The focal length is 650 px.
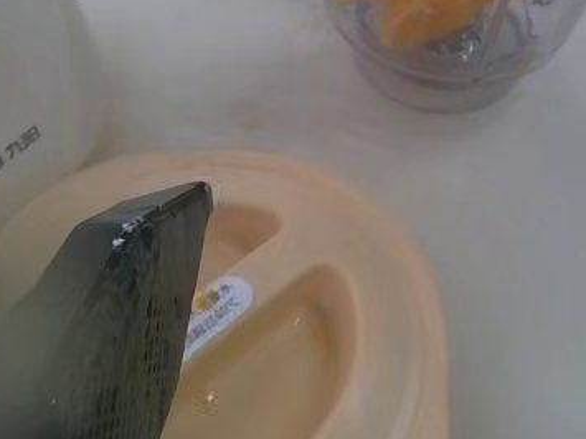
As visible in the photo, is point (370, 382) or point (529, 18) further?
point (529, 18)

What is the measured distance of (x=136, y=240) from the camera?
74 millimetres

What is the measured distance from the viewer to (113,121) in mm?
237

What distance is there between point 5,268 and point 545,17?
0.181 metres

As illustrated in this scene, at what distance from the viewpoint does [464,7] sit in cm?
19.5

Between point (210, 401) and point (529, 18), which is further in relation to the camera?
point (529, 18)

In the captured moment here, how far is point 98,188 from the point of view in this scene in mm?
193

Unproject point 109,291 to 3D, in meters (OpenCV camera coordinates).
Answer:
(-0.018, 0.007, 0.068)

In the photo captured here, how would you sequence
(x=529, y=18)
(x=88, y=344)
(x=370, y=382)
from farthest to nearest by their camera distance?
1. (x=529, y=18)
2. (x=370, y=382)
3. (x=88, y=344)

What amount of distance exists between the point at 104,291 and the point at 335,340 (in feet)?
0.358

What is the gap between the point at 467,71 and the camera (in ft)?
0.721

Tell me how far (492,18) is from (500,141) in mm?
52

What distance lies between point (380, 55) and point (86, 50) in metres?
0.097

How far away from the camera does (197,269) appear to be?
9.6 cm

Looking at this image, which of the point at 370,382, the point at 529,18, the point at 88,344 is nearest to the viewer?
the point at 88,344

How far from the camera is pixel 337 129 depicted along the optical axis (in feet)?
0.779

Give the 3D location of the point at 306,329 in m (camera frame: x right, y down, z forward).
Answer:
(0.004, 0.028, 0.172)

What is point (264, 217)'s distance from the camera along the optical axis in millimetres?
185

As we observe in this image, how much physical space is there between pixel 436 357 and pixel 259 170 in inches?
2.94

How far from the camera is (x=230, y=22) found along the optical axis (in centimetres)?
27.3

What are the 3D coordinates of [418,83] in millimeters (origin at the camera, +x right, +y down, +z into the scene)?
(45, -49, 230)

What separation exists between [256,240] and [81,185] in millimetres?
53

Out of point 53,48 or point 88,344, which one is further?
point 53,48
